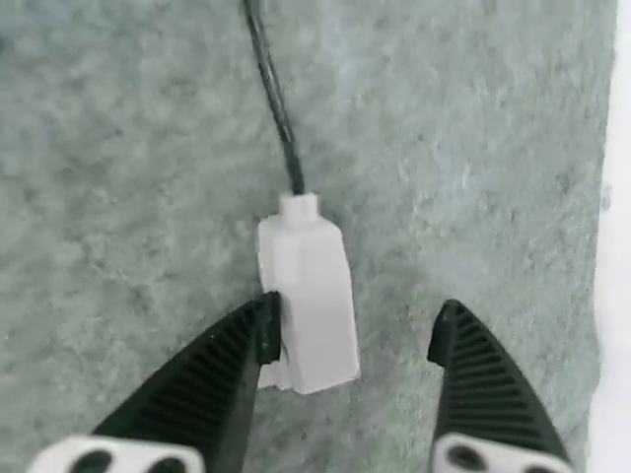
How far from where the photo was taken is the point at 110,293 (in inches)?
4.79

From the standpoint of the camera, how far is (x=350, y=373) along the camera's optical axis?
0.134 metres

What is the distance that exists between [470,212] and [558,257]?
0.080m

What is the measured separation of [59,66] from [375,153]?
0.320 feet

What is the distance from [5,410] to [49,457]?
0.205 ft

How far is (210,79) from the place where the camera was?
122mm

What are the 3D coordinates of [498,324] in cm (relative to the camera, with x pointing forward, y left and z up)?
(22.5, -8.7, -4.4)

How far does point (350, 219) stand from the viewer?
160mm

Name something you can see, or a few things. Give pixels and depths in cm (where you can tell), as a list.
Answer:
- thin black cord (271, 99)
- white two-prong plug (306, 296): 12.4 cm

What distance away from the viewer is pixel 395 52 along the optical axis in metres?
0.153

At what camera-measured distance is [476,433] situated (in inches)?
3.21

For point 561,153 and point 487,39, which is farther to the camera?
point 561,153

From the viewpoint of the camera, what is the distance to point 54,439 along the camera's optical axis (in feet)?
0.402

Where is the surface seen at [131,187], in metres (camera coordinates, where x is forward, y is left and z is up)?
(0.118, 0.051, 0.013)

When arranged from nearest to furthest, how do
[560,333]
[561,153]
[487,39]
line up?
[487,39]
[561,153]
[560,333]

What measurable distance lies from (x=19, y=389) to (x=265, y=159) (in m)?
0.091

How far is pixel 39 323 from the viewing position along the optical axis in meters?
0.114

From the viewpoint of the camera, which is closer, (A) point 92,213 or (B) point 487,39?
(A) point 92,213
